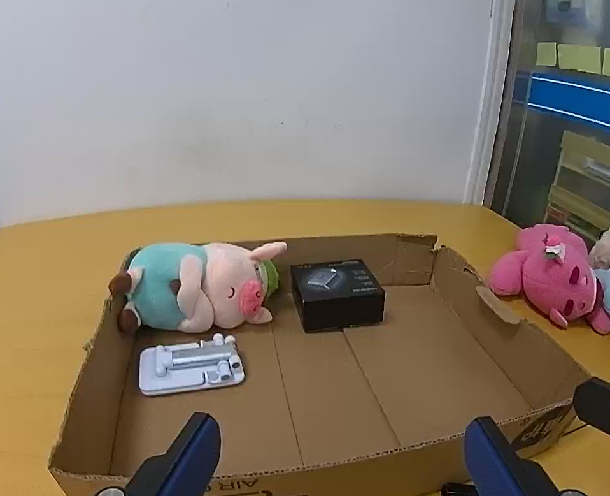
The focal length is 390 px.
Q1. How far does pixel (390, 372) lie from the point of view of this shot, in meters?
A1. It's 0.393 meters away.

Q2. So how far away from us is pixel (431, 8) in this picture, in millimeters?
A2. About 827 millimeters.

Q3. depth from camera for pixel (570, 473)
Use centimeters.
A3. Close to 26.2 centimeters.

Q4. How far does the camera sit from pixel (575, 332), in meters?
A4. Somewhere near 0.488 meters.

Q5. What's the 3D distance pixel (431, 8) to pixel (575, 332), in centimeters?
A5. 82.3 centimeters

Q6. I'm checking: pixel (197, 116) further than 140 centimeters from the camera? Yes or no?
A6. no

